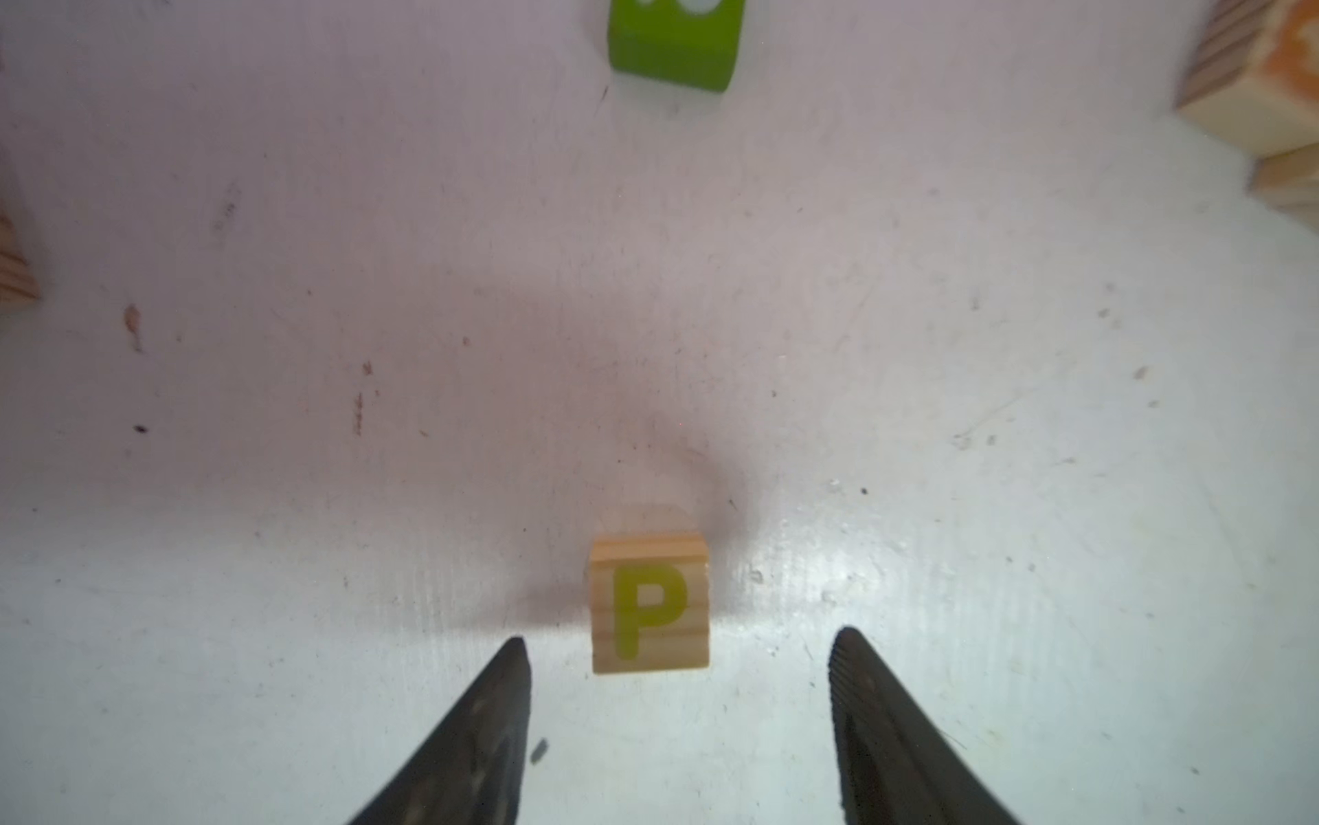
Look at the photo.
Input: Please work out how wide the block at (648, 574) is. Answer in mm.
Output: I'd say 29mm.
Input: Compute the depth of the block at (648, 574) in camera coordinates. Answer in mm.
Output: It's 113mm away.
